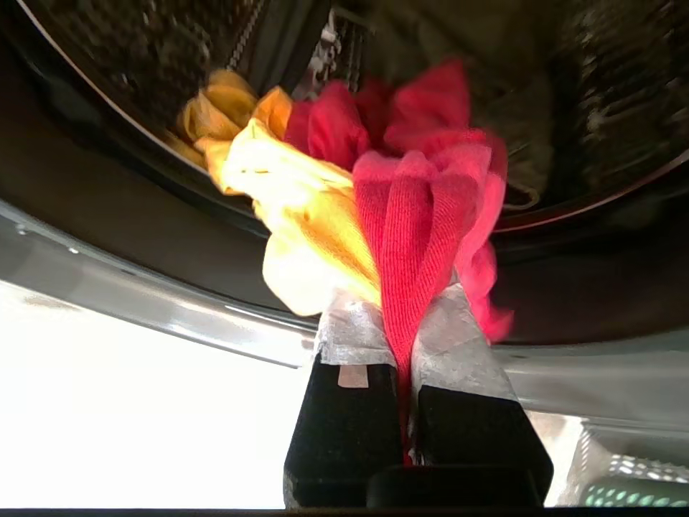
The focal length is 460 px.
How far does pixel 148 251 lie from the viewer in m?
0.370

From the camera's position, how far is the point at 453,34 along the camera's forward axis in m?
0.530

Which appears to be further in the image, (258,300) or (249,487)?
(249,487)

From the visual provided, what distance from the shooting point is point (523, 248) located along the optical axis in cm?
36.6

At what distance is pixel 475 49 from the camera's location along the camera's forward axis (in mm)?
518

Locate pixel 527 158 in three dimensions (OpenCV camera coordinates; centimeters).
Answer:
(17.3, -9.5, 43.3)

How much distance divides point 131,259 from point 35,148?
9.9cm

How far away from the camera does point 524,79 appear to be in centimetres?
49.4

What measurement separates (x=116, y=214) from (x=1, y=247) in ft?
0.289

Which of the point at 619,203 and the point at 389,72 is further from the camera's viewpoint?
the point at 389,72

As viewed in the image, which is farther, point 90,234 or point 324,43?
point 324,43

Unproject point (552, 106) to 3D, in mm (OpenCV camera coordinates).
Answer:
(216, -158, 473)

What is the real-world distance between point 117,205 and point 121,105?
0.282 feet

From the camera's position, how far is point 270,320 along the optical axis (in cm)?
41.7

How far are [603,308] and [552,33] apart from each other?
37.9cm

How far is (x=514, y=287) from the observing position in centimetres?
35.4

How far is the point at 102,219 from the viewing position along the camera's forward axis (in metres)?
0.350
